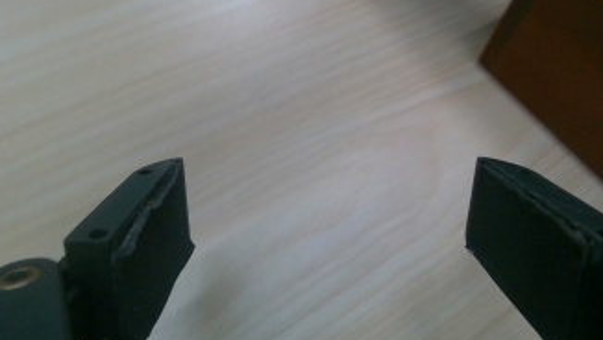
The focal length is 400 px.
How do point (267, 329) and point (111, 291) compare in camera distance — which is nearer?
point (111, 291)

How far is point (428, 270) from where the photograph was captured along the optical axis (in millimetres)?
130

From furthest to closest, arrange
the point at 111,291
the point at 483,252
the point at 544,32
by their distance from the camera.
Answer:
the point at 544,32 → the point at 483,252 → the point at 111,291

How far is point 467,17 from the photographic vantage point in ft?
0.609

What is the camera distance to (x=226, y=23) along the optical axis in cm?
18.0

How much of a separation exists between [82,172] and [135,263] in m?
0.092

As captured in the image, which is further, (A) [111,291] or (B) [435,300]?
(B) [435,300]

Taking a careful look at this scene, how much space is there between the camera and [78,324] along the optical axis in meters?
0.062

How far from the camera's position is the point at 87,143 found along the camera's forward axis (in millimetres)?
148

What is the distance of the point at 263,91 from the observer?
0.162 m

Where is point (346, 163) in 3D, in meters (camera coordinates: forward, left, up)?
(0.147, -0.016, 0.002)

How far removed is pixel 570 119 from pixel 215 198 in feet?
0.433

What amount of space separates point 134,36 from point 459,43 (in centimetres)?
14.5

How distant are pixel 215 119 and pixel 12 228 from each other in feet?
0.259

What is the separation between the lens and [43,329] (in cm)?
4.9

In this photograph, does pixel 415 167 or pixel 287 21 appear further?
pixel 287 21

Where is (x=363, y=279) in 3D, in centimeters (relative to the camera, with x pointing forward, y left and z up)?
(12.8, -1.9, -3.4)

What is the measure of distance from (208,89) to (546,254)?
5.10 inches

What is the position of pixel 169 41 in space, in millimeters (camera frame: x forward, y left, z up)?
(174, 59, 57)

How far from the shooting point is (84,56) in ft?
0.554

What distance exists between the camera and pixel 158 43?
173 mm

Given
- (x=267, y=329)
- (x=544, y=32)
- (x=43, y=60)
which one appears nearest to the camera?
(x=267, y=329)
